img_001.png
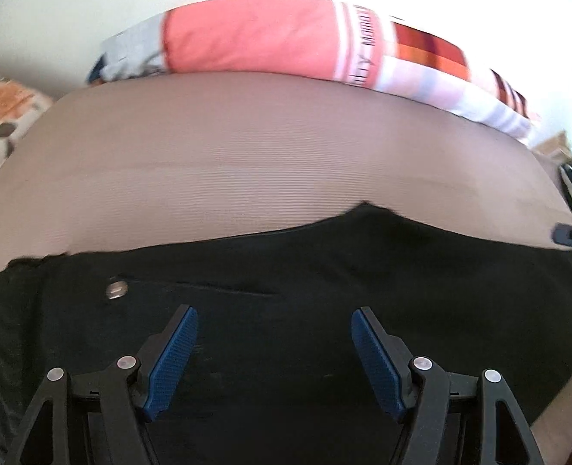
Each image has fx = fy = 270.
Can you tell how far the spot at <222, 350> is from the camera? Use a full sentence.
The camera's distance to the spot at <222, 350> comes out to 141 mm.
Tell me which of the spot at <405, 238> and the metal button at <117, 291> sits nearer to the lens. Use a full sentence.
Comparing the spot at <405, 238> with the metal button at <117, 291>, the nearer to the camera is the metal button at <117, 291>.
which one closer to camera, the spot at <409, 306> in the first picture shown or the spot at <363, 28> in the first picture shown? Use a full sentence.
Weighing the spot at <409, 306> in the first picture shown against the spot at <363, 28> in the first picture shown for camera distance, the nearer is the spot at <409, 306> in the first picture shown.
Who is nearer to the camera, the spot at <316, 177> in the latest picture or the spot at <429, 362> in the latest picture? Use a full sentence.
Of the two, the spot at <316, 177> in the latest picture and the spot at <429, 362> in the latest picture, the one nearest the camera is the spot at <429, 362> in the latest picture.
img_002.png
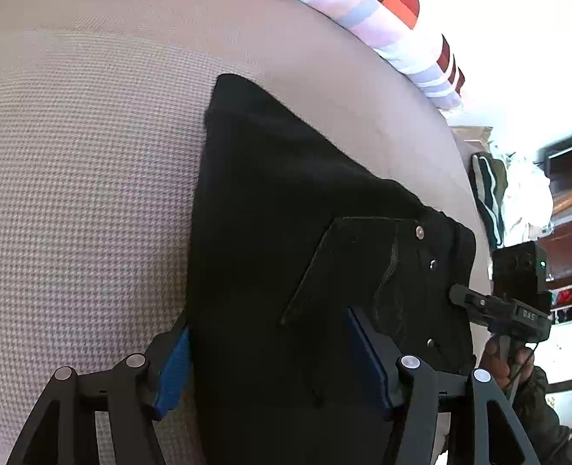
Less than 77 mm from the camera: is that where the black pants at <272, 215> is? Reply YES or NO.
NO
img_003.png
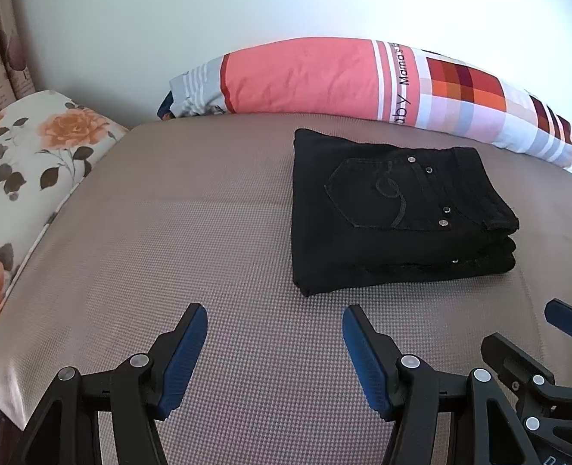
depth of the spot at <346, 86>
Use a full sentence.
The spot at <346, 86> is at a depth of 419 mm.
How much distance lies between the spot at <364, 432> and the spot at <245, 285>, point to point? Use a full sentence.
The Euclidean distance from the spot at <364, 432> to the spot at <245, 285> measures 164 mm.
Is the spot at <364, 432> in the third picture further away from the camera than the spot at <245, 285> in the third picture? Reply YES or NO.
NO
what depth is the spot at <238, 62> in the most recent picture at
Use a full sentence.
The spot at <238, 62> in the most recent picture lies at roughly 449 mm from the camera.
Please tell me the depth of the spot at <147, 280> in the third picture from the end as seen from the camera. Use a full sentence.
The spot at <147, 280> in the third picture from the end lies at roughly 155 mm from the camera.
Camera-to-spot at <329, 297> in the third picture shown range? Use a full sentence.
The estimated depth of the spot at <329, 297> in the third picture shown from the camera is 227 mm.
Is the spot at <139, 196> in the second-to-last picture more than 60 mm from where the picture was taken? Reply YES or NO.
YES
